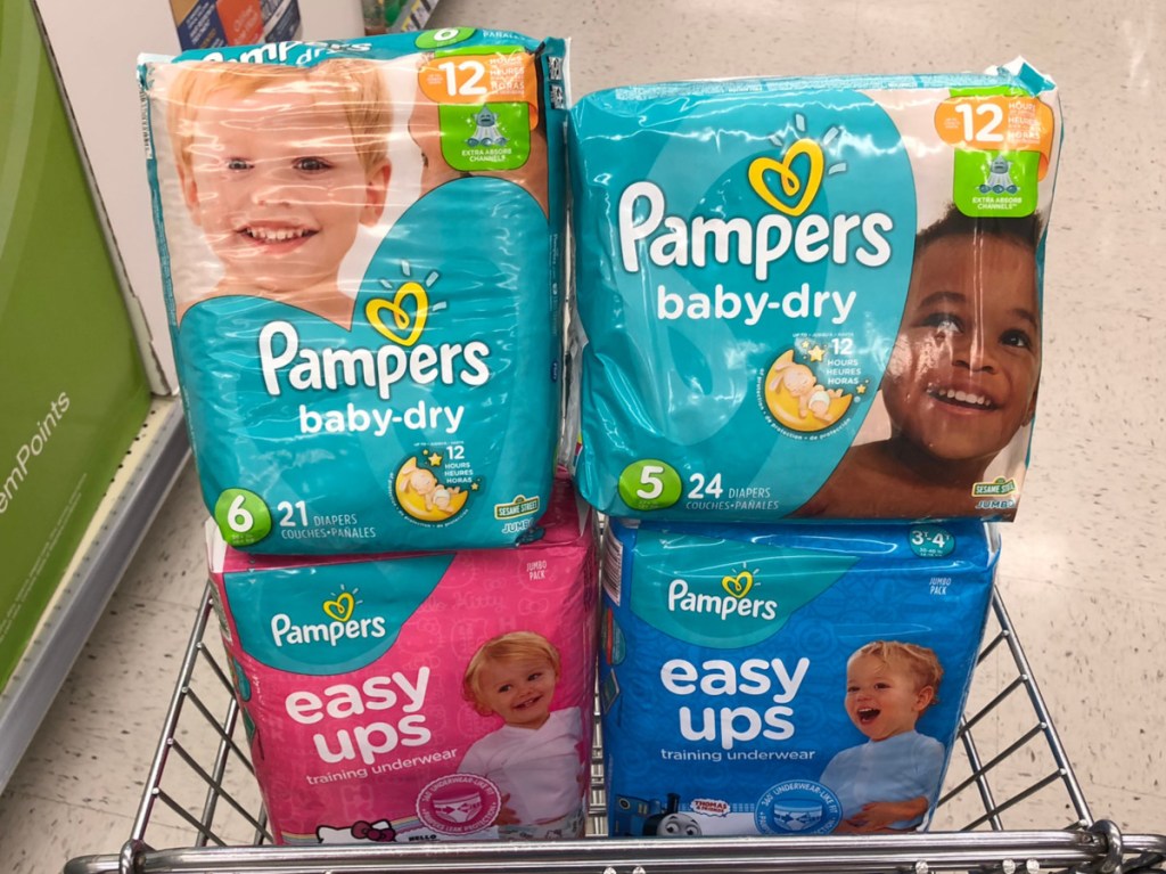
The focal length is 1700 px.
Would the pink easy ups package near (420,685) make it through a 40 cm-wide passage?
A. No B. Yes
B. Yes
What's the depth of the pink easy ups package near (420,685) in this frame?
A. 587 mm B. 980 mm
B. 980 mm
